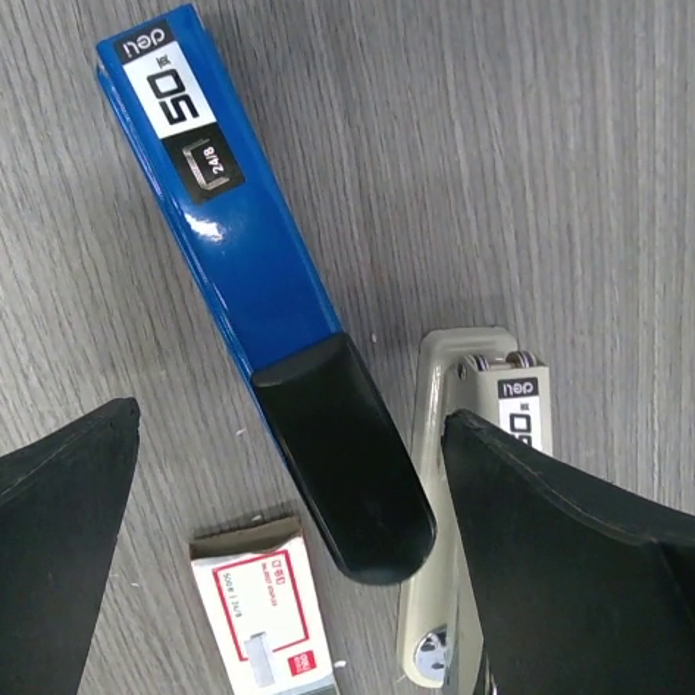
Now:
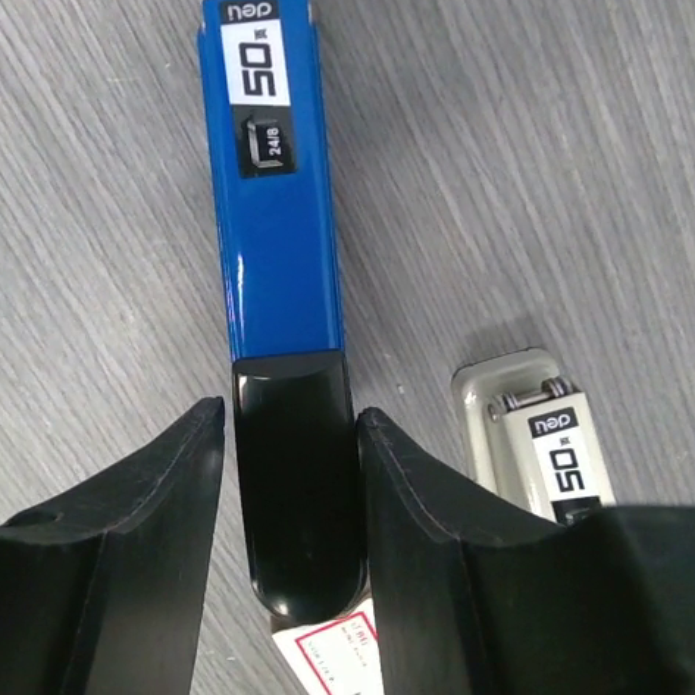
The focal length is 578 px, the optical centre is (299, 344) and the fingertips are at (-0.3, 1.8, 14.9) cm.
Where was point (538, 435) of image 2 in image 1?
[504, 397]
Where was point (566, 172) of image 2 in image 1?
[566, 171]
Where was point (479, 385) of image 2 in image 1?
[448, 348]
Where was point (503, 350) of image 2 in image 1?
[472, 322]
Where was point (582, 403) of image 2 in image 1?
[545, 375]
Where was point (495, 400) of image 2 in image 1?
[469, 360]
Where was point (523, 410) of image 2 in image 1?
[494, 372]
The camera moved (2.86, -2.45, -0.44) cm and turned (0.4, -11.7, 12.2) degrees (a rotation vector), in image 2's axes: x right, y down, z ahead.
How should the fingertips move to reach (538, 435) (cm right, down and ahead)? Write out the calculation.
Same point in image 1: (504, 397)
Lens distortion: small
With the camera's turn undone = (504, 397) rotated by (-0.4, 11.7, -12.2) degrees = (657, 344)
Disparity in x = 657 - 538 = 119 px
Pixels from centre = 657 - 299 = 358 px
Depth = (focal length * move right - pixels from centre * move ahead) / disparity = (578 * 2.86 - 358 * (-0.44)) / 119 = (1653.08 - (-157.52)) / 119 = 1810.6 / 119 = 15.2 cm
Right of the camera = (x - centre x) * depth / focal length = (538 - 299) * 15.2 / 578 = 6.3 cm
Down from the camera = (y - centre y) * depth / focal length = (435 - 344) * 15.2 / 578 = 2.4 cm
Offset = (right, down, depth) - fingertips = (6.3, 2.4, 15.2) - (-0.3, 1.8, 14.9) = (6.6, 0.6, 0.3) cm
Between the fingers? no
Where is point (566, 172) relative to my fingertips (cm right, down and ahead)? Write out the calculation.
Same point in image 1: (566, 171)
Lens distortion: small
With the camera's turn undone = (566, 171) rotated by (-0.4, 11.7, -12.2) degrees = (674, 83)
Disparity in x = 674 - 566 = 108 px
Pixels from centre = 674 - 299 = 375 px
Depth = (focal length * move right - pixels from centre * move ahead) / disparity = (578 * 2.86 - 375 * (-0.44)) / 108 = (1653.08 - (-165)) / 108 = 1818.08 / 108 = 16.8 cm
Right of the camera = (x - centre x) * depth / focal length = (566 - 299) * 16.8 / 578 = 7.8 cm
Down from the camera = (y - centre y) * depth / focal length = (172 - 344) * 16.8 / 578 = -5.0 cm
Offset = (right, down, depth) - fingertips = (7.8, -5.0, 16.8) - (-0.3, 1.8, 14.9) = (8.1, -6.8, 1.9) cm
Between the fingers? no
